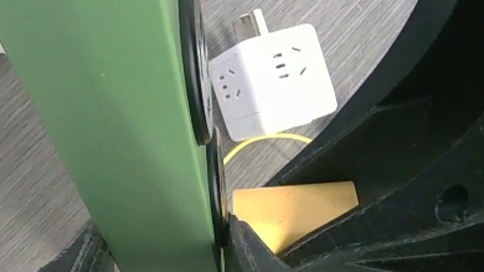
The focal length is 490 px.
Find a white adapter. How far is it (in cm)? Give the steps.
Pixel: (271, 81)
Endpoints: (250, 14), (286, 129)
Size in the image = sqrt((286 - 250)^2 + (129 - 14)^2) = 121 px
Real size: about 7.7 cm
Depth = focal length * real size / size in the image = 490 * 7.7 / 121 = 31.2 cm
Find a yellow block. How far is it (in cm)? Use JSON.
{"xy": [282, 214], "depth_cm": 16.1}
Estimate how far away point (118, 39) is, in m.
0.080
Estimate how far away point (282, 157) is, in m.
0.352
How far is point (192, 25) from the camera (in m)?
0.096
